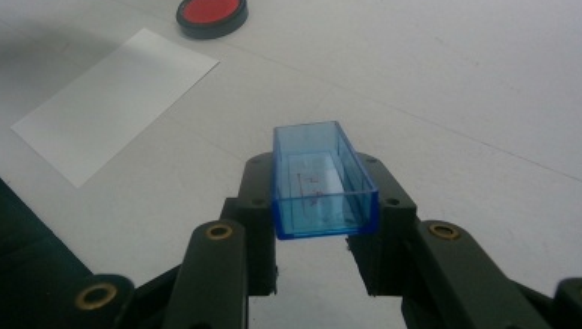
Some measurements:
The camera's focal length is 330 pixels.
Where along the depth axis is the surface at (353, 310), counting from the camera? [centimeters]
Roughly 16.3 cm.

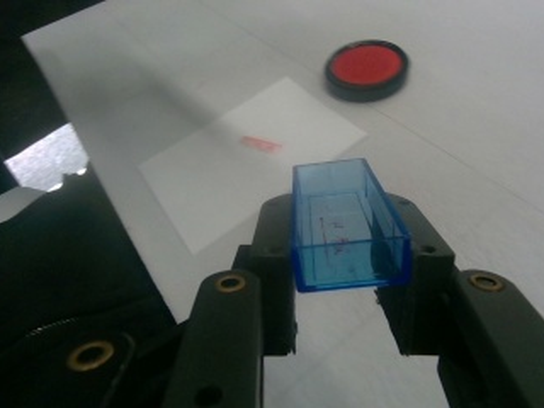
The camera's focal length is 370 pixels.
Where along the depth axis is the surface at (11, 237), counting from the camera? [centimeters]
Roughly 29.3 cm.

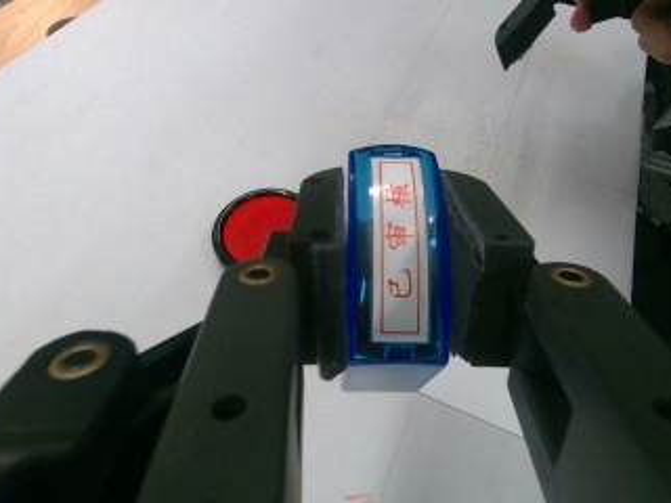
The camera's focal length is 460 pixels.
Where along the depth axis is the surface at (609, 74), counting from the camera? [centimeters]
Roughly 40.6 cm.

